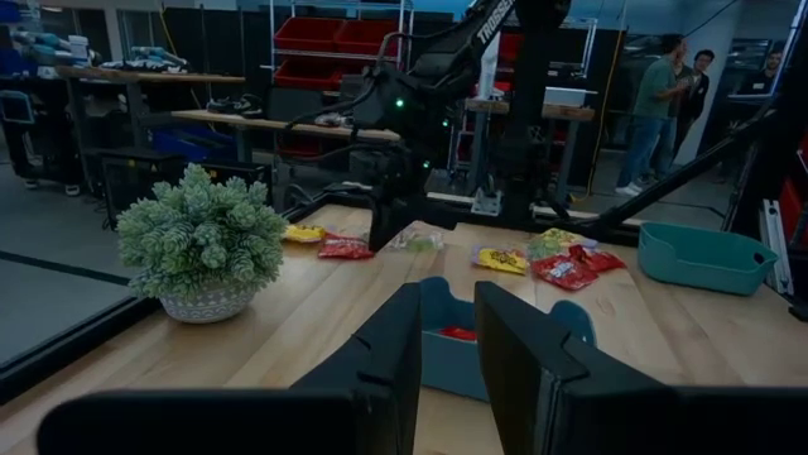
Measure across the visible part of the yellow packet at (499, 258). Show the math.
True span ≈ 7.6 cm
Opposite edges: (474, 255), (526, 263)
Span in the image = sqrt((526 - 474)^2 + (263 - 255)^2) = 53 px
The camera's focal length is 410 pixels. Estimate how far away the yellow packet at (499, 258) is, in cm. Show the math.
Distance = focal length * true span / span in the image = 410 * 7.6 / 53 = 58.8 cm
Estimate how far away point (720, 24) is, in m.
3.64
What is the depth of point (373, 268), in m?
0.55
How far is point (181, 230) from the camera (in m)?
0.34
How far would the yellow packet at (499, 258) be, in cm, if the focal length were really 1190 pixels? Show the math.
Distance = focal length * true span / span in the image = 1190 * 7.6 / 53 = 170.6 cm
